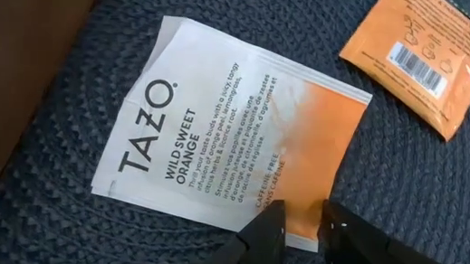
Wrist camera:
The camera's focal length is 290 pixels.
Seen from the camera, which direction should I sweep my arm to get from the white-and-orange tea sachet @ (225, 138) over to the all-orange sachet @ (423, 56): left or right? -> right
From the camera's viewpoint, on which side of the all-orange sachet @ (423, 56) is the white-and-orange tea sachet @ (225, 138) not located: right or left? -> right
